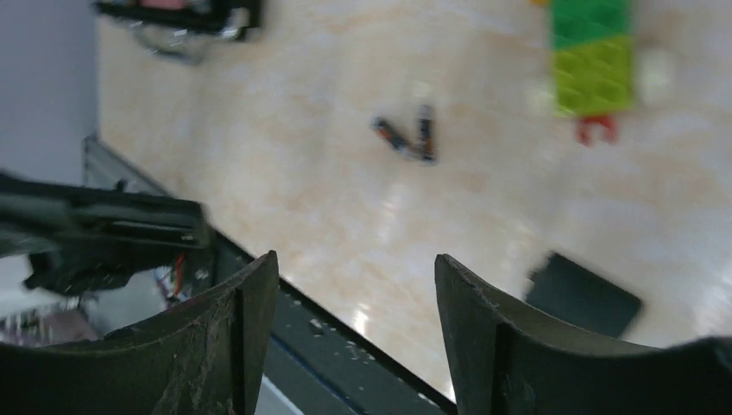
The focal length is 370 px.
* **the spot at pixel (705, 64) distance to camera:** 180 millimetres
* **farther of the spot at pixel (608, 58) and the spot at pixel (209, 316):** the spot at pixel (608, 58)
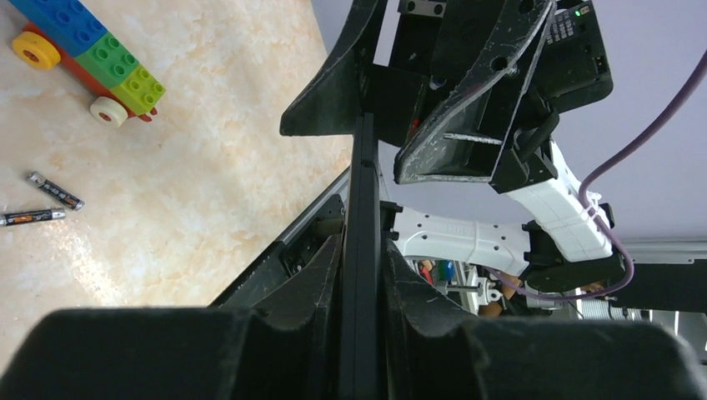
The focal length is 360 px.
* **the spot at pixel (229, 182) distance to camera:** 467 millimetres
* **farther of the spot at pixel (77, 297) and the spot at pixel (211, 289):** the spot at pixel (211, 289)
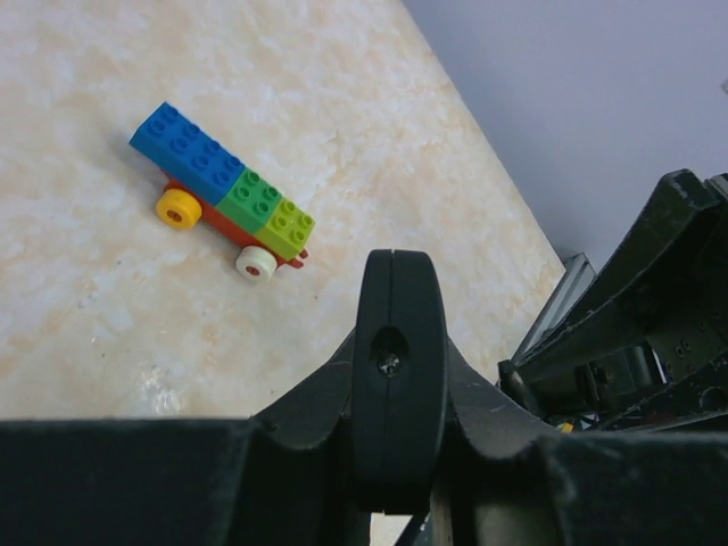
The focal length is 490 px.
* **the spot at pixel (605, 296) distance to camera:** 201 millimetres
* **farther of the spot at pixel (602, 76) and the spot at pixel (16, 356):** the spot at pixel (602, 76)
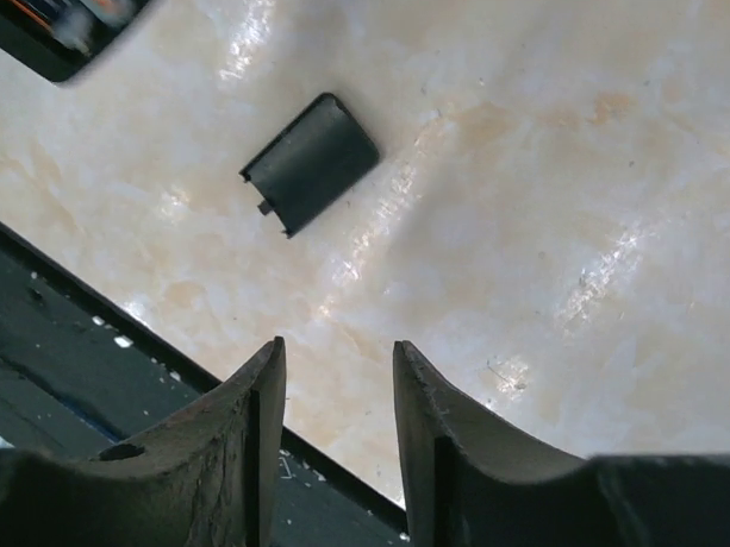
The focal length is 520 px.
* **the spot at pixel (238, 105) distance to camera:** 232 millimetres
* **farther of the spot at pixel (334, 421) and the spot at pixel (600, 236):** the spot at pixel (334, 421)
